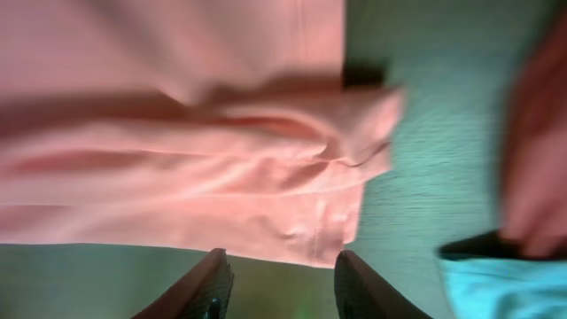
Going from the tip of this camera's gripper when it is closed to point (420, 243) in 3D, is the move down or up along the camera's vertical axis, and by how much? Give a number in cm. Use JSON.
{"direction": "down", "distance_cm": 2.1}

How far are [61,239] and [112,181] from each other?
93mm

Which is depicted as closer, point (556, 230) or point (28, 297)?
point (556, 230)

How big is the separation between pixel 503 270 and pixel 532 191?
0.063m

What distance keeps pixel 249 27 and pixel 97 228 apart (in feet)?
0.565

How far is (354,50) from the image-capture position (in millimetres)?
120

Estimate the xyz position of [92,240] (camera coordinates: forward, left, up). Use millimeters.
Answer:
(207, 137, -59)

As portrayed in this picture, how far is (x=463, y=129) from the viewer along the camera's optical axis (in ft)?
0.452

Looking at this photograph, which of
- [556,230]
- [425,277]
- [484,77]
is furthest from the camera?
[425,277]

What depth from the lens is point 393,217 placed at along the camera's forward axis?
0.177 meters

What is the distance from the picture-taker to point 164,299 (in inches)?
2.39

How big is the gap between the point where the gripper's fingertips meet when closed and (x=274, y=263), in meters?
0.128

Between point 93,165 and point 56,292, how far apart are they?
0.208 m

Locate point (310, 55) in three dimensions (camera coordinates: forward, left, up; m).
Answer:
(0.122, -0.013, 0.044)

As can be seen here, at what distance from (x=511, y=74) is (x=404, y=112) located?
0.145 feet

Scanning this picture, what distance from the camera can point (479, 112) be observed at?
132mm

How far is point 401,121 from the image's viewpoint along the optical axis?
0.138m

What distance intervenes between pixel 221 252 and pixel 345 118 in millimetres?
75

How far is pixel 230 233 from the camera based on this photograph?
19.0 centimetres

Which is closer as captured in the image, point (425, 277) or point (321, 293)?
point (425, 277)

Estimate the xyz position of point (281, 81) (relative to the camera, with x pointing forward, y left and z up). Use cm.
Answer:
(13.0, 0.0, 3.5)

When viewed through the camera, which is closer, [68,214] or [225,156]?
[225,156]

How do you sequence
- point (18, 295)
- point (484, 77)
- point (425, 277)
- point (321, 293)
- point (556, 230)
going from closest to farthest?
1. point (484, 77)
2. point (556, 230)
3. point (425, 277)
4. point (321, 293)
5. point (18, 295)

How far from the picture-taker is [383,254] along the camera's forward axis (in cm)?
19.9

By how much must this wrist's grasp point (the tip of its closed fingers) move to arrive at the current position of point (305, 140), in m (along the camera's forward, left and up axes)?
(0.037, -0.011, 0.043)

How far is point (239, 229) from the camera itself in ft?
0.613

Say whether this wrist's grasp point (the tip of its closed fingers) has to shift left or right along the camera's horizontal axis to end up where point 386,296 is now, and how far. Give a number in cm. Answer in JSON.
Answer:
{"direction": "right", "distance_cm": 2.3}
